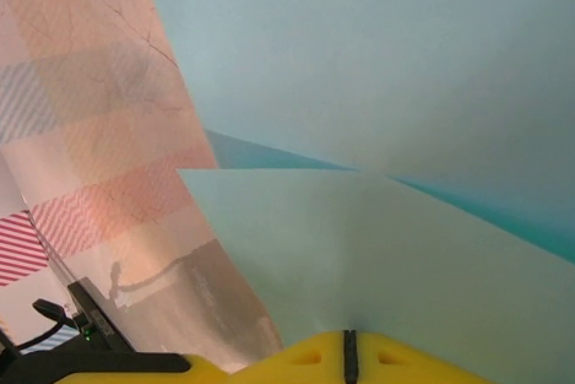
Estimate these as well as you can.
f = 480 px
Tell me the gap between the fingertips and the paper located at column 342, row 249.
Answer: Right now, the paper located at column 342, row 249 is 2.4 cm from the gripper tips.
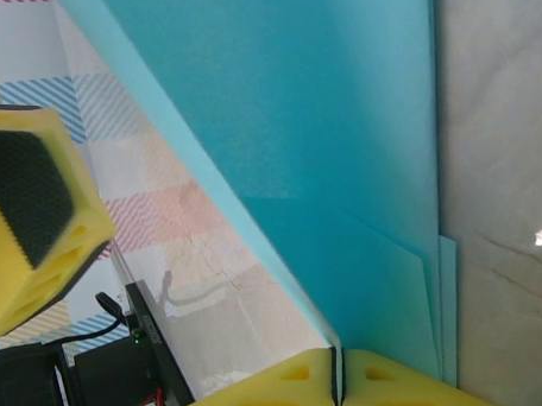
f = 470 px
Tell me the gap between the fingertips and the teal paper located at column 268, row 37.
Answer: Right now, the teal paper located at column 268, row 37 is 6.5 cm from the gripper tips.
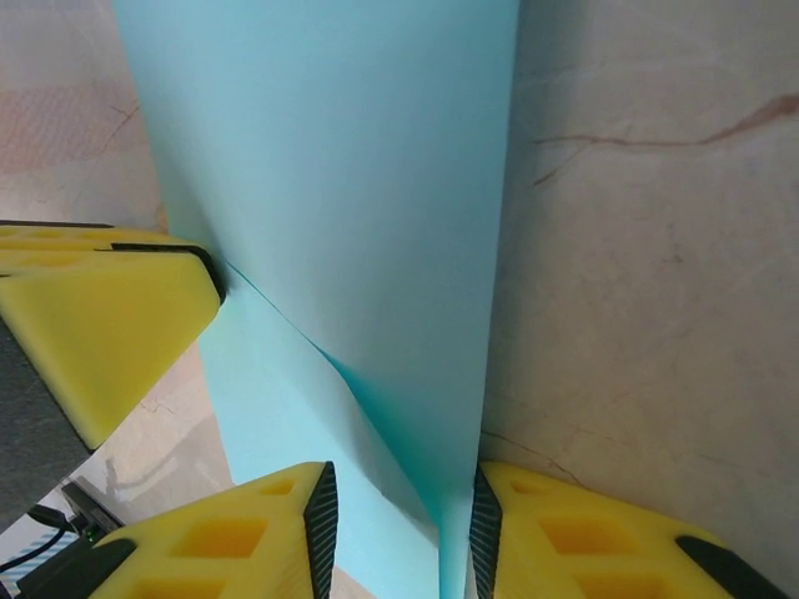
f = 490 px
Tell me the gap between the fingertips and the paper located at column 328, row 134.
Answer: Right now, the paper located at column 328, row 134 is 6.5 cm from the gripper tips.
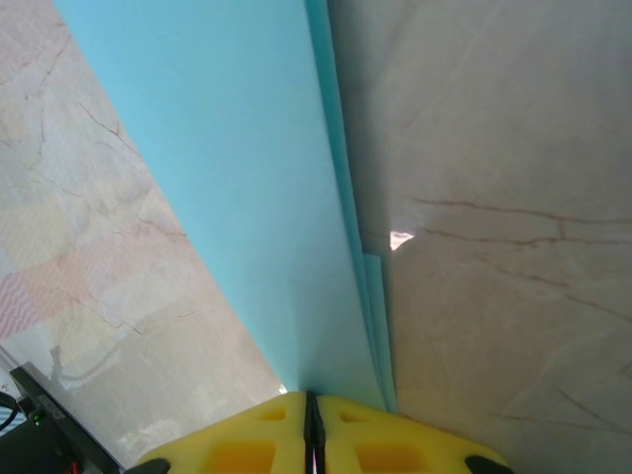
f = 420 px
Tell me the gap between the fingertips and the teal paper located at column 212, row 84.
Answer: Right now, the teal paper located at column 212, row 84 is 7.0 cm from the gripper tips.
